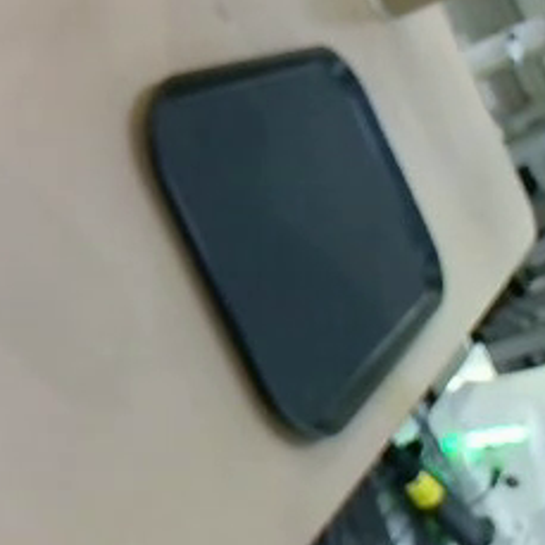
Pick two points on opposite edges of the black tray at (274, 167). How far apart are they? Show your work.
Real size ≈ 26.4 cm
Opposite edges: (229, 68), (375, 383)
Size in pixels = √((375 - 229)² + (383 - 68)²) = 347 px
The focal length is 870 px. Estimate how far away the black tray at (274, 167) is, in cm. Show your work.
Depth = focal length · real size / size in pixels = 870 · 26.4 / 347 = 66.2 cm
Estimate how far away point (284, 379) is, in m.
0.574
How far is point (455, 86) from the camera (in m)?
1.087
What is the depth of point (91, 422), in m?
0.426
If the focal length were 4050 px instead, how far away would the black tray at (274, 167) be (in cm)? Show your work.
Depth = focal length · real size / size in pixels = 4050 · 26.4 / 347 = 308.1 cm
